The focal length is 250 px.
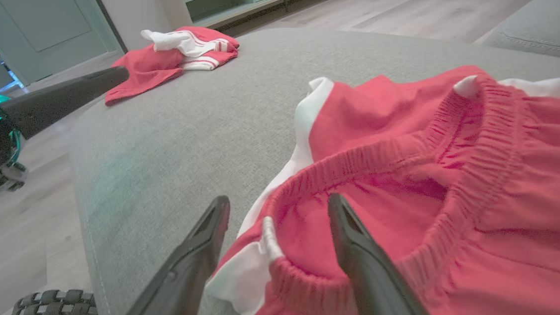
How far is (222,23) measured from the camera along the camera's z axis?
75.06 inches

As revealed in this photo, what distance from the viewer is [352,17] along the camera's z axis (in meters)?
1.85

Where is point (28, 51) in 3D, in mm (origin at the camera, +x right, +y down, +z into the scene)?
(-2337, -999, 2225)

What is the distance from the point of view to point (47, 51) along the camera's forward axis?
2.31 meters

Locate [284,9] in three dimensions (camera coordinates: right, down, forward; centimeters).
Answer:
(4.3, -138.0, 243.5)

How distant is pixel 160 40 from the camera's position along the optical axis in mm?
376

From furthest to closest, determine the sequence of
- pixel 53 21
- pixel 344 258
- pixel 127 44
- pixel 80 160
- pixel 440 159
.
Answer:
pixel 53 21 > pixel 127 44 > pixel 80 160 > pixel 440 159 > pixel 344 258

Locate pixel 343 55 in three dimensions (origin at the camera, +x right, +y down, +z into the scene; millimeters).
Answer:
(78, -125, 315)

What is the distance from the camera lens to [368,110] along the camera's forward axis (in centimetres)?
16.3

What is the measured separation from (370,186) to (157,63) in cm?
39.3

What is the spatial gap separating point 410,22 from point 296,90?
1.67 metres

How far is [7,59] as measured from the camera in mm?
2163

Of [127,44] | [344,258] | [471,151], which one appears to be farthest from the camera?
[127,44]

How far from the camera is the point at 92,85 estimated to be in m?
0.17

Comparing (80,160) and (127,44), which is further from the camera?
(127,44)

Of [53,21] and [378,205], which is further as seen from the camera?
[53,21]

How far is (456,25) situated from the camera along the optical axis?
4.545 feet

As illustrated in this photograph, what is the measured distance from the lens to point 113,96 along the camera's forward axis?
1.259 feet

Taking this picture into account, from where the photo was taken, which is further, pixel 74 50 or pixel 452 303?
pixel 74 50

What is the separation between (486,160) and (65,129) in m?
1.79

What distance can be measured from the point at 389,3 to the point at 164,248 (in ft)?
7.73

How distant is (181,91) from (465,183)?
33.9 cm

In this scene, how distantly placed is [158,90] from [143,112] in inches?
2.22
